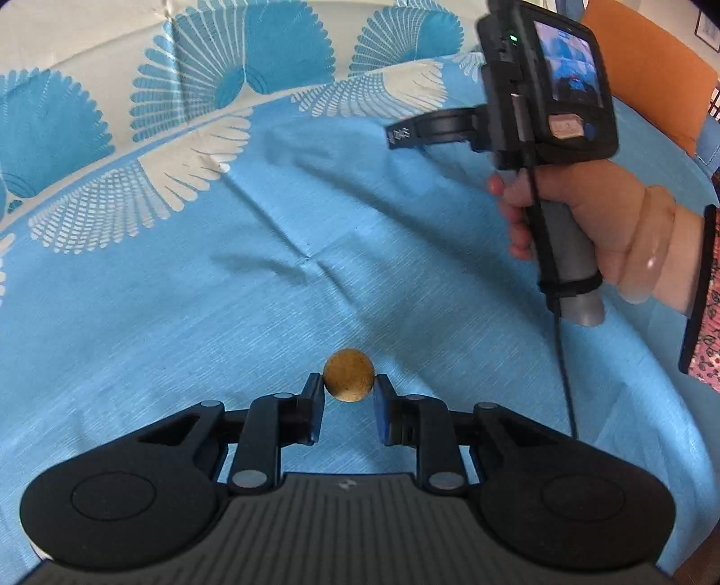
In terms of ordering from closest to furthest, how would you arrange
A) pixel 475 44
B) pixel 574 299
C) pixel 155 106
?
pixel 574 299
pixel 155 106
pixel 475 44

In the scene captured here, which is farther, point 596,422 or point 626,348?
point 626,348

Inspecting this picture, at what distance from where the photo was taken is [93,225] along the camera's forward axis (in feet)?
0.741

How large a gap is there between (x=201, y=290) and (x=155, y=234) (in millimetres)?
75

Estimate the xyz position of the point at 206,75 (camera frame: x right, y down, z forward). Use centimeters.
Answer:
(-15.8, -24.7, 28.2)

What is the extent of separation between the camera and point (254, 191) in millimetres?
247

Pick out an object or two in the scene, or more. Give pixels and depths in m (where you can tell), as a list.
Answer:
- orange panel (648, 59)
- blue cloth (225, 315): 0.189 m
- round brown fruit (349, 376): 0.136 m
- black cable (561, 361)

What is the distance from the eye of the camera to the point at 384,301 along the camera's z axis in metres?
0.200

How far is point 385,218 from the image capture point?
0.761 feet

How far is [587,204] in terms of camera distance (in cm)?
12.3

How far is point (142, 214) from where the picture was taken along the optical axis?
0.234 m

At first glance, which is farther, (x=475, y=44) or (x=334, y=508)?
(x=475, y=44)

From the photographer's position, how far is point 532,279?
0.212 m

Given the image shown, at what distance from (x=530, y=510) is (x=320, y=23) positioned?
47.7cm

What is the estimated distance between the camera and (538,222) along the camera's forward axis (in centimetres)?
14.9

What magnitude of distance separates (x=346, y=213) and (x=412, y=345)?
107 mm

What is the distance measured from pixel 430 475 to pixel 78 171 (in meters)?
0.390

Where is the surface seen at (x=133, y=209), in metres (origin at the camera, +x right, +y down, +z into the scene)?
(-0.187, -0.079, 0.237)
